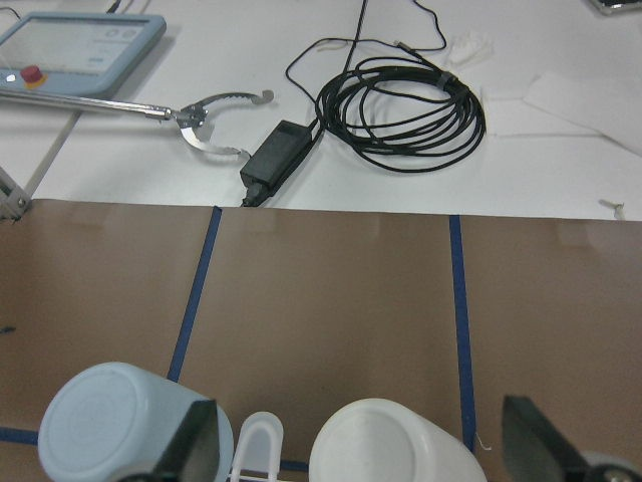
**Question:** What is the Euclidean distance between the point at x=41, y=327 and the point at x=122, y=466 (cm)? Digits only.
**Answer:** 25.1

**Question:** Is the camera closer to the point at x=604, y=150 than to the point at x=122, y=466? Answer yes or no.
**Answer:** no

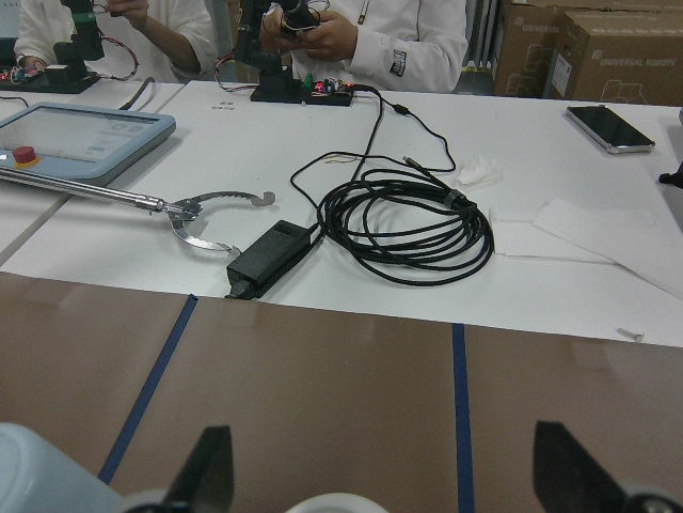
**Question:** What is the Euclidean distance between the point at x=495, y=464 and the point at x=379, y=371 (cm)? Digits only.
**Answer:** 10.6

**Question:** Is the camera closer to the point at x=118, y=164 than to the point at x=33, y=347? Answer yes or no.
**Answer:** no

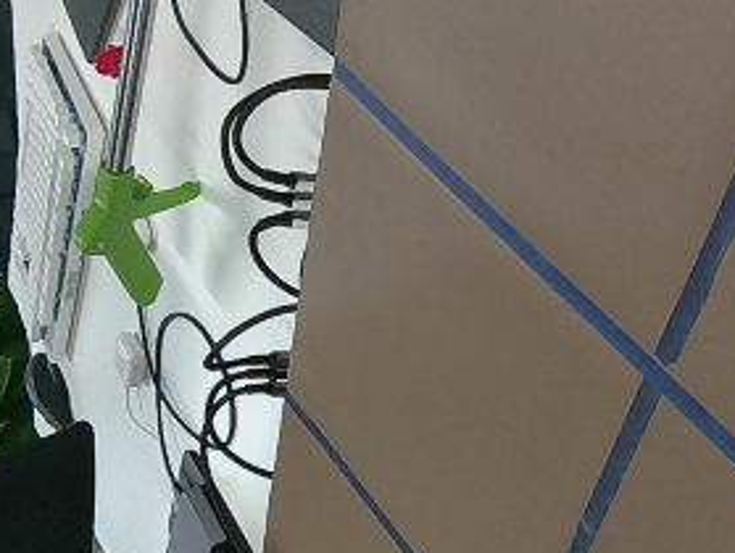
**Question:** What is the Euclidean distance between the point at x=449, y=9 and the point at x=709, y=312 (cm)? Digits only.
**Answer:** 17.3

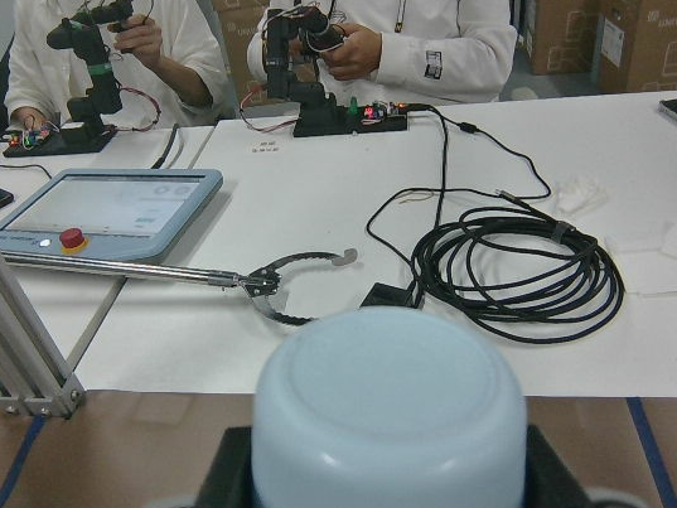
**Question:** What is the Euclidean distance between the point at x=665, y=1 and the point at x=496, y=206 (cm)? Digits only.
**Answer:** 188.7

